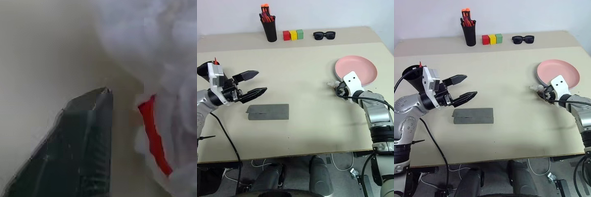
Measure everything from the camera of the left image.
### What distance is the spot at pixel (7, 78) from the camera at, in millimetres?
It's roughly 120 mm from the lens.

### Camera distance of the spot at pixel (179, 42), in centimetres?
Roughly 9.4 cm.

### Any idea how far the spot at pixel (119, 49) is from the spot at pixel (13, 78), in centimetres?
It's about 3.4 cm.

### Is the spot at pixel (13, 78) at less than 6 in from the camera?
Yes

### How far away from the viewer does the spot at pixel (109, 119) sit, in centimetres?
Estimated at 9.4 cm.

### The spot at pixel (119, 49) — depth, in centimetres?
Looks like 10.6 cm.

